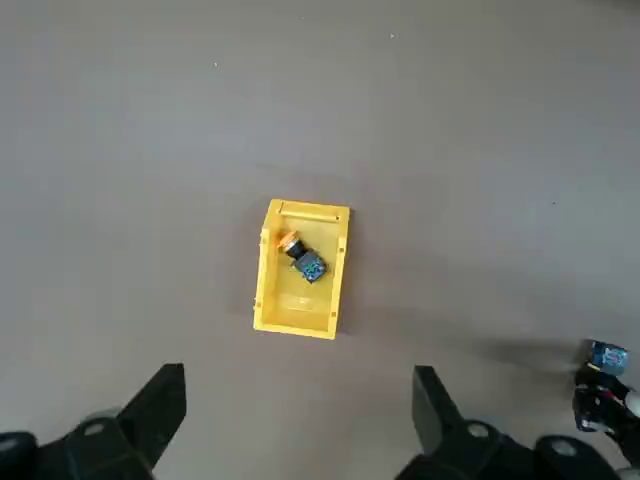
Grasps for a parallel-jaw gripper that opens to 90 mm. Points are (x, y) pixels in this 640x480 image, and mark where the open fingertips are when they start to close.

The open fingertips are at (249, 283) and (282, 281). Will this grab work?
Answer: Yes

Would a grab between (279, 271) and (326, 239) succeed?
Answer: No

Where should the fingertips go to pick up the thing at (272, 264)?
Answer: [[299, 283], [305, 226]]

